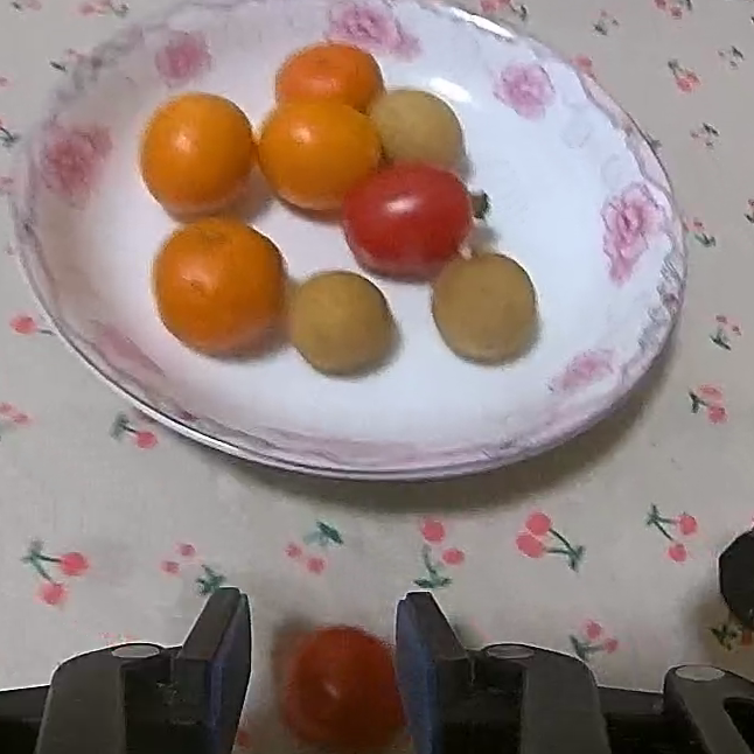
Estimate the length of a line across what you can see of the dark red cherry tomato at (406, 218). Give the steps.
Actual size ≈ 3.3 cm
Edges: (361, 181), (453, 257)
Size in pixels = sqrt((453 - 361)^2 + (257 - 181)^2) = 119 px
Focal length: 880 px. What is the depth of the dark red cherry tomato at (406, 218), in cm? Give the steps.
Depth = focal length * actual size / size in pixels = 880 * 3.3 / 119 = 24.4 cm
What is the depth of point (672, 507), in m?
0.230
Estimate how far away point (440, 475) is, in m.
0.189
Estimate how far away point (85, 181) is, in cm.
24.1
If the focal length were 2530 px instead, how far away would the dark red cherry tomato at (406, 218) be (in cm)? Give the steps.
Depth = focal length * actual size / size in pixels = 2530 * 3.3 / 119 = 70.2 cm
